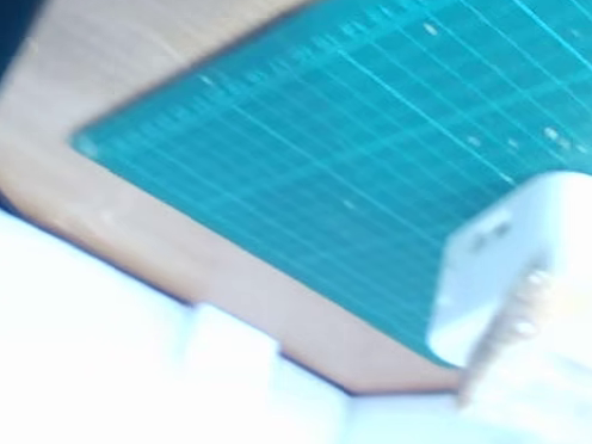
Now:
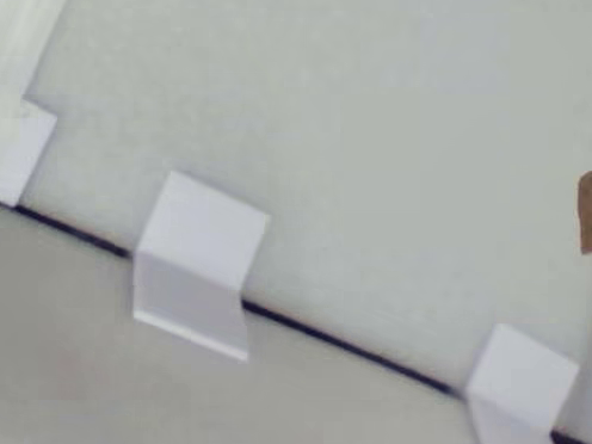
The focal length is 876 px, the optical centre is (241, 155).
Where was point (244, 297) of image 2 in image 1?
out of view
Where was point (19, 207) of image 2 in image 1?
out of view
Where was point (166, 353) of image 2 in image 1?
out of view
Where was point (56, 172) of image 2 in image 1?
out of view
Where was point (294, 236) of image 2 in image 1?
out of view
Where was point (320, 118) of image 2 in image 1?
out of view
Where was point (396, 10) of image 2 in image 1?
out of view
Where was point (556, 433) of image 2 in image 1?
out of view
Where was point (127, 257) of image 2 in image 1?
out of view
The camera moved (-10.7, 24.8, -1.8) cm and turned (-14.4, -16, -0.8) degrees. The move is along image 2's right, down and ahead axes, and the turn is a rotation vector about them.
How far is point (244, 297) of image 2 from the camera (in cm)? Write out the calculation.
Same point in image 1: out of view, so can't triangulate
Estimated depth ≈ 56.3 cm
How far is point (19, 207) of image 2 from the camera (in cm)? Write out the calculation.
Same point in image 1: out of view, so can't triangulate
Estimated depth ≈ 52.1 cm
